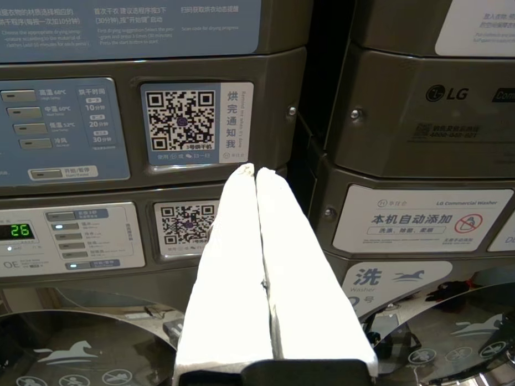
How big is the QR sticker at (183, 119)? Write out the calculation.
Actual span ≈ 6.3 cm
Opposite edges: (148, 121), (216, 119)
Apparent span = √((216 − 148)² + (121 − 119)²) = 68 px
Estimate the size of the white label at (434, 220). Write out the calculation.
Actual span ≈ 19.2 cm
Opposite edges: (340, 218), (493, 222)
Apparent span = √((493 − 340)² + (222 − 218)²) = 153 px
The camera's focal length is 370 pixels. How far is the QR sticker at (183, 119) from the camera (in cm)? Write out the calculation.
Depth = focal length × actual span / apparent span = 370 × 6.3 / 68 = 34.3 cm
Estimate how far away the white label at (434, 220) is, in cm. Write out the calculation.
Depth = focal length × actual span / apparent span = 370 × 19.2 / 153 = 46.4 cm
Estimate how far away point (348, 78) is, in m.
0.36
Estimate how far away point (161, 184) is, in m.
0.38
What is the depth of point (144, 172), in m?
0.36
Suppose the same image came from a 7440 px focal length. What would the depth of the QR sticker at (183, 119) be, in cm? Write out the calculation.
Depth = focal length × actual span / apparent span = 7440 × 6.3 / 68 = 689.3 cm
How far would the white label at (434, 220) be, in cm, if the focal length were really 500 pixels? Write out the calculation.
Depth = focal length × actual span / apparent span = 500 × 19.2 / 153 = 62.7 cm
